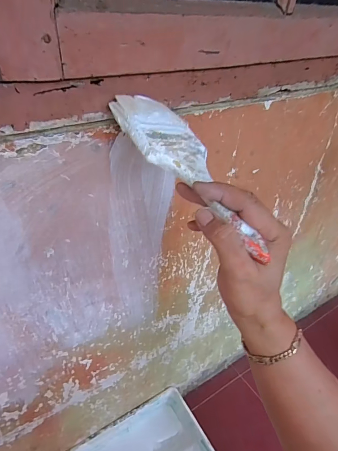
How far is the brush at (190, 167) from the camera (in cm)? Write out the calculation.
Edges: (109, 104), (268, 252)
Physical size parallel to the image plane ≈ 19.9 cm
Apparent size = sqrt((268 - 109)^2 + (252 - 104)^2) = 217 px
Focal length ≈ 320 px
Depth = focal length * physical size / apparent size = 320 * 19.9 / 217 = 29.3 cm
